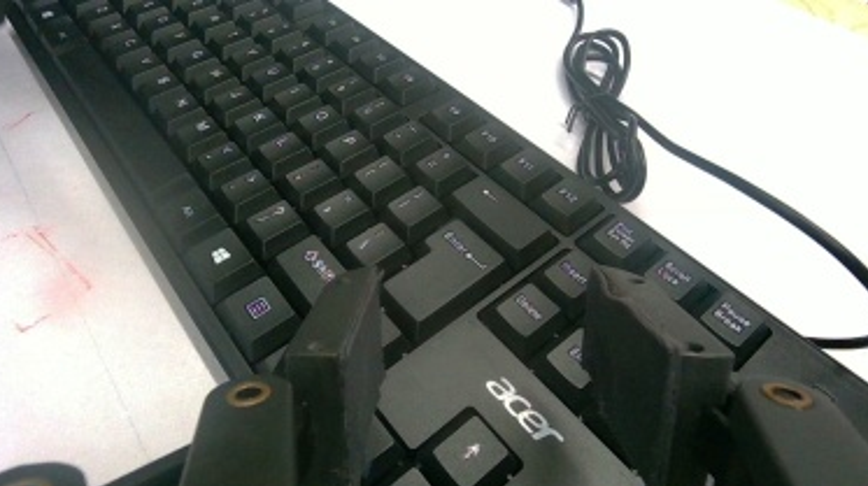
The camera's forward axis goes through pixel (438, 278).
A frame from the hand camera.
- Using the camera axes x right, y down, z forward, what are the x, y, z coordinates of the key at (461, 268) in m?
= [0.007, -0.003, 0.148]
